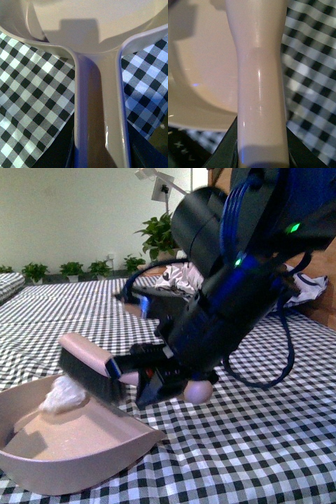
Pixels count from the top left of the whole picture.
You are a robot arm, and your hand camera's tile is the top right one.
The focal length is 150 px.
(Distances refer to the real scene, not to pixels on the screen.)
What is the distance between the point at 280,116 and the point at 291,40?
14.2 cm

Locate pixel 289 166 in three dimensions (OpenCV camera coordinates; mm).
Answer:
(17, 37, 69)

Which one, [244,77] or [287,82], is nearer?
[244,77]

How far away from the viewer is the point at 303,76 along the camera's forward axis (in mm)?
186

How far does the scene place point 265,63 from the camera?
75 millimetres

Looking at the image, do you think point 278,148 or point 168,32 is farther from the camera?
point 168,32

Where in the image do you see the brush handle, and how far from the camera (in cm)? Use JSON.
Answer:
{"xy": [260, 83], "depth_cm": 7.2}

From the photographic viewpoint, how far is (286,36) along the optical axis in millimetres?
194

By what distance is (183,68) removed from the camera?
0.206 meters

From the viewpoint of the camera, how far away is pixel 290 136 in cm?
7.9

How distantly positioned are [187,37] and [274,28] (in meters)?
0.162

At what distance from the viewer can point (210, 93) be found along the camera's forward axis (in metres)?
0.194

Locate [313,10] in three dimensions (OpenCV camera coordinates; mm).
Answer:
(74, -88, 188)

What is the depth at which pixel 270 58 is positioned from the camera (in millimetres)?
77

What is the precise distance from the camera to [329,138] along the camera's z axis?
0.578 feet
